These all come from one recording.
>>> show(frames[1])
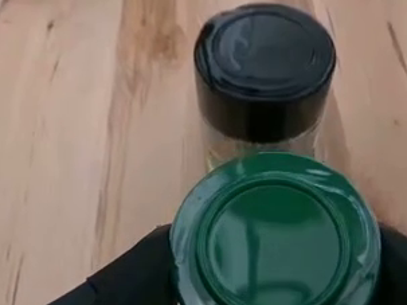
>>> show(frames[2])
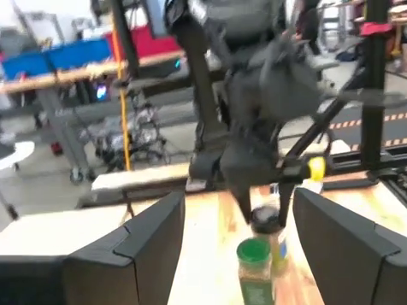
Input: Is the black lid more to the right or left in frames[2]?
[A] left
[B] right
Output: B
